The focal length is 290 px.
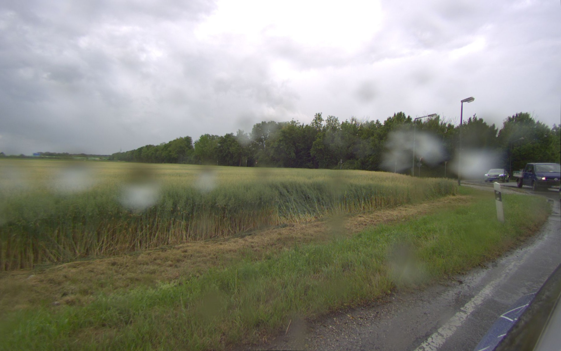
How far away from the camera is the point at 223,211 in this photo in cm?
711

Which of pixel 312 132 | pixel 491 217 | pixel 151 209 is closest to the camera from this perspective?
pixel 151 209

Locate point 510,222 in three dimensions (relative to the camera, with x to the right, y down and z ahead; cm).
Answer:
(562, 115, 698)

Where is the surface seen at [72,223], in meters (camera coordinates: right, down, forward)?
(-3.80, 0.91, 5.38)

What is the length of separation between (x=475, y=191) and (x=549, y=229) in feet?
34.4

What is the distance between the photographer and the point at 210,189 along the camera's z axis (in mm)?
7194

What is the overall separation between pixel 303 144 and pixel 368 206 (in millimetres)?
64800

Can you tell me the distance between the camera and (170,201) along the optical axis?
20.8ft

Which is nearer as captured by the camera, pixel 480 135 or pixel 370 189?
pixel 370 189

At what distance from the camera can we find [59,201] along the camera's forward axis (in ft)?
17.8

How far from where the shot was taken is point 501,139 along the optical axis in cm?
4749

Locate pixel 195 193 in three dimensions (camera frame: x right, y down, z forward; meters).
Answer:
(-2.00, 0.50, 7.12)

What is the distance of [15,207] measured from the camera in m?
4.64

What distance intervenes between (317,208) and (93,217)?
643cm

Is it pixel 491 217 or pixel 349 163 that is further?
pixel 349 163

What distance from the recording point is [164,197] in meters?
6.54

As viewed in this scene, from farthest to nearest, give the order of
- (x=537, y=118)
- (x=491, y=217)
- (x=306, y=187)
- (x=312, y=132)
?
(x=312, y=132) → (x=537, y=118) → (x=306, y=187) → (x=491, y=217)

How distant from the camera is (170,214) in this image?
658 cm

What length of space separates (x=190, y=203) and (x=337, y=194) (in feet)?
17.8

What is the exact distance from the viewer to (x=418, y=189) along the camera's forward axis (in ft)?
45.4

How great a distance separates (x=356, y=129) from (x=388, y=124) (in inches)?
476

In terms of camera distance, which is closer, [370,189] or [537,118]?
[370,189]

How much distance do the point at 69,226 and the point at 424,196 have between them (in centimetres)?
1373
